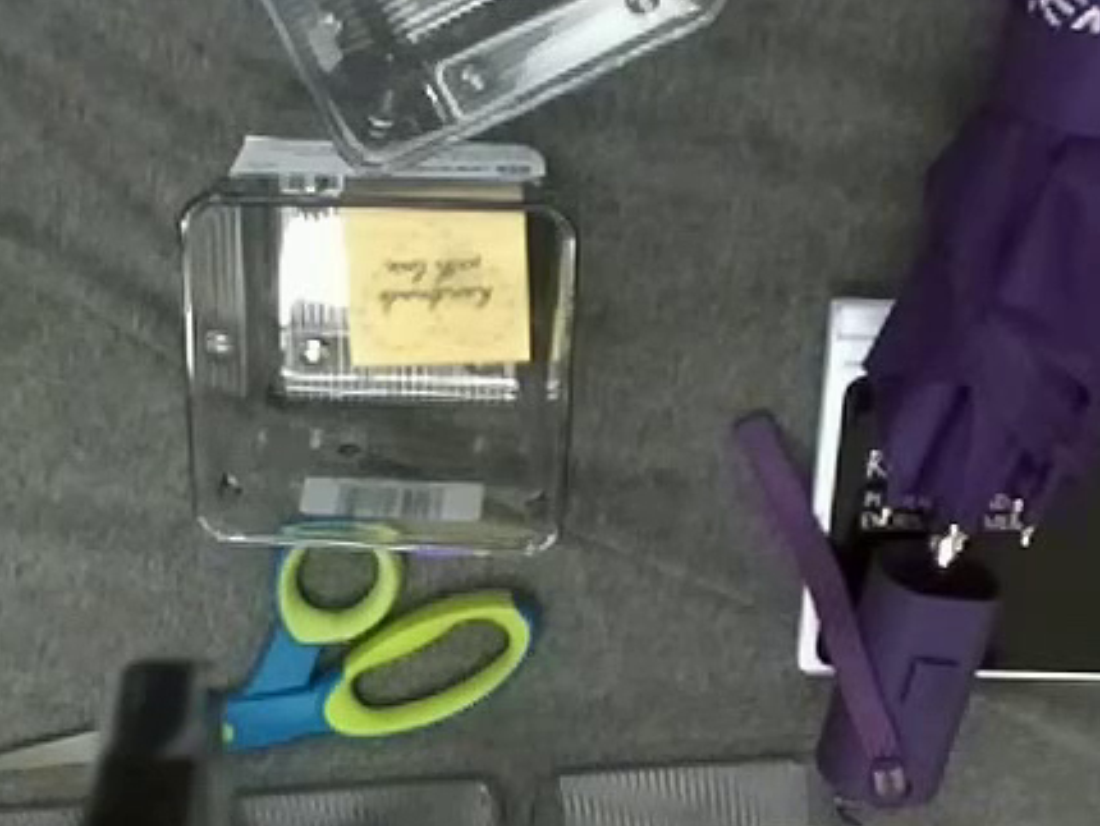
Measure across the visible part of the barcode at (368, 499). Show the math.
Actual size ≈ 5.0 cm
Edges: (300, 497), (481, 504)
Size in pixels = √((481 - 300)² + (504 - 497)²) = 181 px
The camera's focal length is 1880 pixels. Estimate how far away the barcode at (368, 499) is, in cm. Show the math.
Distance = focal length · actual size / size in pixels = 1880 · 5.0 / 181 = 51.9 cm
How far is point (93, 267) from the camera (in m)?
0.550
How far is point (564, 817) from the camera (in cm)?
62.5
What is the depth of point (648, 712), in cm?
60.9
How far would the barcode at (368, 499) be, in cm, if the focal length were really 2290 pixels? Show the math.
Distance = focal length · actual size / size in pixels = 2290 · 5.0 / 181 = 63.3 cm
